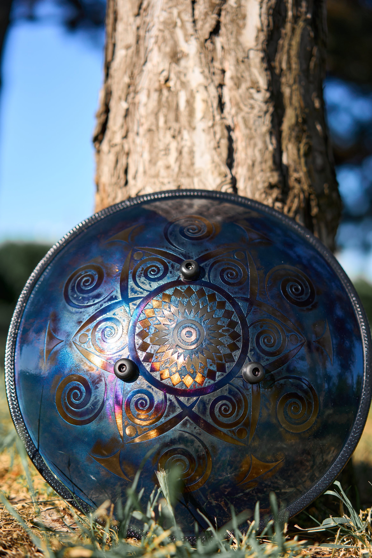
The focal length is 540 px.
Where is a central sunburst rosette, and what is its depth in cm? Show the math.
Location: (188, 336)
Edge pixels: (135, 337), (240, 336)
Size in the image = √((240 - 135)² + (337 - 336)²) = 105 px
True size ≈ 13.5 cm
Depth = focal length · true size / size in the image = 540 · 13.5 / 105 = 69.4 cm
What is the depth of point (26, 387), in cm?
72.8
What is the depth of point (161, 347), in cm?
68.6
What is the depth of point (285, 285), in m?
0.742
